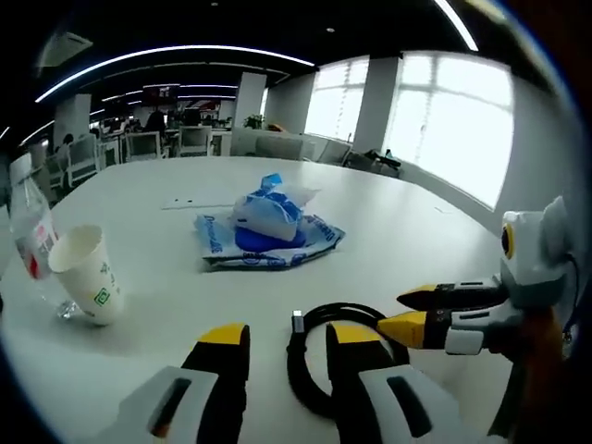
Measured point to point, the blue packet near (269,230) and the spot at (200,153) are 2.3 m apart.
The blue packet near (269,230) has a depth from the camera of 0.3 m.
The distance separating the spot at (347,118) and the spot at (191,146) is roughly 2.4 m.
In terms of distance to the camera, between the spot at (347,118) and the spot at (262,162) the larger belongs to the spot at (347,118).
